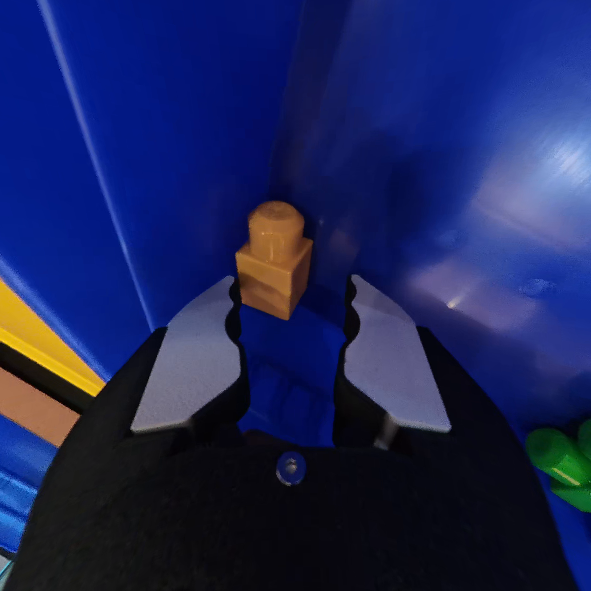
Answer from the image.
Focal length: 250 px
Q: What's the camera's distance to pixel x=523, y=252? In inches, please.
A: 4 inches, roughly.
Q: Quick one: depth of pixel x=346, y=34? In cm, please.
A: It's 8 centimetres away.
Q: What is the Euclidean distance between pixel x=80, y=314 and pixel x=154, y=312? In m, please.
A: The distance is about 0.03 metres.
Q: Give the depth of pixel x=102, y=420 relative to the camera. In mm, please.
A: It's about 61 millimetres away.
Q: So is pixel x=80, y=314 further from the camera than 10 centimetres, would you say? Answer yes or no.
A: No.
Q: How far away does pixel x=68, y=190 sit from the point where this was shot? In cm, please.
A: I'd say 5 centimetres.
